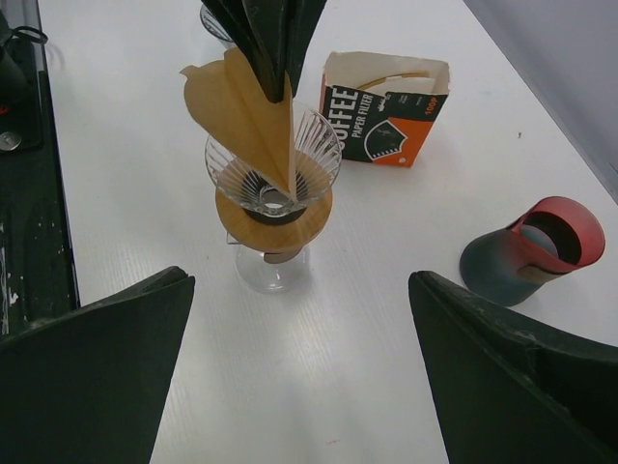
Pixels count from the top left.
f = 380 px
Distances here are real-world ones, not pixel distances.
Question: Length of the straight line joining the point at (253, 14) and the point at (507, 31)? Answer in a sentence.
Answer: Going straight from the point at (253, 14) to the point at (507, 31) covers 26.4 in.

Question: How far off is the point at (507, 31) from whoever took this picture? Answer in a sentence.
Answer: In this image, the depth of the point at (507, 31) is roughly 25.8 in.

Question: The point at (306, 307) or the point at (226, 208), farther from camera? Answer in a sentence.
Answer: Between the point at (306, 307) and the point at (226, 208), the more distant from the lens is the point at (306, 307).

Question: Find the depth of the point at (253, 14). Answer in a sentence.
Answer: In this image, the depth of the point at (253, 14) is roughly 6.3 in.

